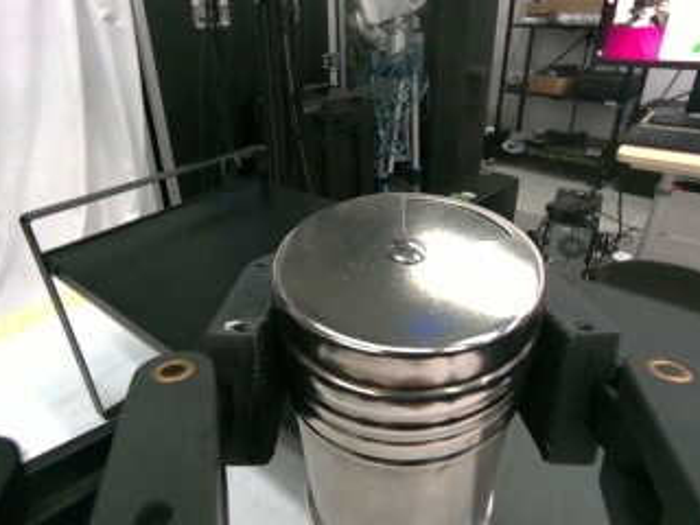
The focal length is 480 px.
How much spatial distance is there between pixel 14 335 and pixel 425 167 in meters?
2.242

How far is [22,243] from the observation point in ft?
5.140

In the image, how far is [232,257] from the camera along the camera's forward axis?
1.085ft

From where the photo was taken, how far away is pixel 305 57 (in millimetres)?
2245

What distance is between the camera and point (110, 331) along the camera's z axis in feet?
1.639

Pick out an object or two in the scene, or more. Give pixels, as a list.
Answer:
- flat lid (407, 329)

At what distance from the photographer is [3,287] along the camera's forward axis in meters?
1.570

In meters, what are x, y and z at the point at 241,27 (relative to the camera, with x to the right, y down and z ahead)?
(-0.440, -0.958, 1.922)

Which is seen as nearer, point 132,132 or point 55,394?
point 55,394

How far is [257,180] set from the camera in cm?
46.5

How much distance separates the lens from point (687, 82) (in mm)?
2547

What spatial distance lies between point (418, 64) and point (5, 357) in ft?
7.117

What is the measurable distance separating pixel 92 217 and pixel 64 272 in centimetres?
155.0

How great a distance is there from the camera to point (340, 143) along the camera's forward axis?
2043mm

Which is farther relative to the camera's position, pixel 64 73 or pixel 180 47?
pixel 180 47

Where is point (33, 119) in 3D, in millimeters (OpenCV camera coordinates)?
(-996, -452, 1481)

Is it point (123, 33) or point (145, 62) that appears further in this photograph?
point (145, 62)

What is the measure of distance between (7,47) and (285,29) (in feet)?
2.729
